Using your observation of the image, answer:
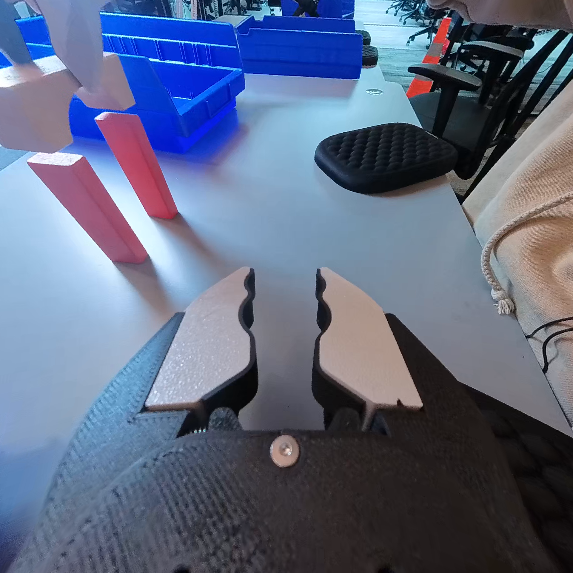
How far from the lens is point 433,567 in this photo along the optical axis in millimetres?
37

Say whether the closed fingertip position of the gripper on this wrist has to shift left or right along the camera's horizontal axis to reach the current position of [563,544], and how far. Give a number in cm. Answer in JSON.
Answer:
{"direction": "right", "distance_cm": 12.0}

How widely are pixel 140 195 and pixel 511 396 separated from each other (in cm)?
34.2

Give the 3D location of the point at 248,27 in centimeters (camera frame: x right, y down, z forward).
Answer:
(-9.8, -66.4, 61.8)

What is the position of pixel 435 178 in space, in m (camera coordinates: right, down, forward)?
(0.193, -0.140, 0.310)

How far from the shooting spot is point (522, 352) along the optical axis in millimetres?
176

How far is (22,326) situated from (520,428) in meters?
0.331

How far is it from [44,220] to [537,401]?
0.447 meters

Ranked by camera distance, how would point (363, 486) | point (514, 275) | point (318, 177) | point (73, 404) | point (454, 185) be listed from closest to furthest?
1. point (363, 486)
2. point (73, 404)
3. point (514, 275)
4. point (318, 177)
5. point (454, 185)

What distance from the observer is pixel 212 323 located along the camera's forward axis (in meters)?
0.088

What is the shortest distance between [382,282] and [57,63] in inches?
10.29

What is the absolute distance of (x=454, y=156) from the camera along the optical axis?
311mm

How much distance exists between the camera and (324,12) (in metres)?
0.988

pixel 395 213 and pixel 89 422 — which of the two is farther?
pixel 395 213

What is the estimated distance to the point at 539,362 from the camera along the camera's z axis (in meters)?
0.171

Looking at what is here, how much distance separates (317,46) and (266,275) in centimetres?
62.1

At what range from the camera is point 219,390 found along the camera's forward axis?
6.5 cm

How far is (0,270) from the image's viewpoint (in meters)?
0.209

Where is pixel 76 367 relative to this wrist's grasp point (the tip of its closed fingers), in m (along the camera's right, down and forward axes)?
(-0.142, 0.064, 0.019)

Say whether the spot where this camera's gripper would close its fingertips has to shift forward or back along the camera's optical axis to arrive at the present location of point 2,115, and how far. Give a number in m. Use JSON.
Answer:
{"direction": "back", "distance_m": 0.024}

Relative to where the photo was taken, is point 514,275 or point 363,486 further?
point 514,275

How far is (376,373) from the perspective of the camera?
0.070 m

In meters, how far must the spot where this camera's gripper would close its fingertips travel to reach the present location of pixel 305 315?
0.059

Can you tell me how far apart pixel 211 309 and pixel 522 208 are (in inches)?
9.27

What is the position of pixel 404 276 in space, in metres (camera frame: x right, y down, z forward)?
(0.106, -0.009, 0.216)

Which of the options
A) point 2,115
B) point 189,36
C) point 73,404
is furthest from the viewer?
point 189,36

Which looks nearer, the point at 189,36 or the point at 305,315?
the point at 305,315
